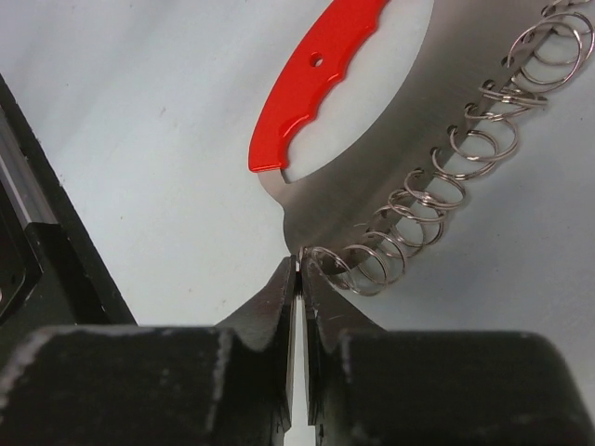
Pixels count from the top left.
I need to know which of the spot at column 210, row 29 and the spot at column 195, row 368 is farther from the camera. spot at column 210, row 29
Report the depth value at the spot at column 506, row 306. Measure in cm. Just the number. 13.1
Need the closer of the spot at column 559, row 192 and the spot at column 473, row 348 to the camera. spot at column 473, row 348
Between the spot at column 129, row 356 and the spot at column 473, row 348, what's the distance, in cm? Just the number. 3.2
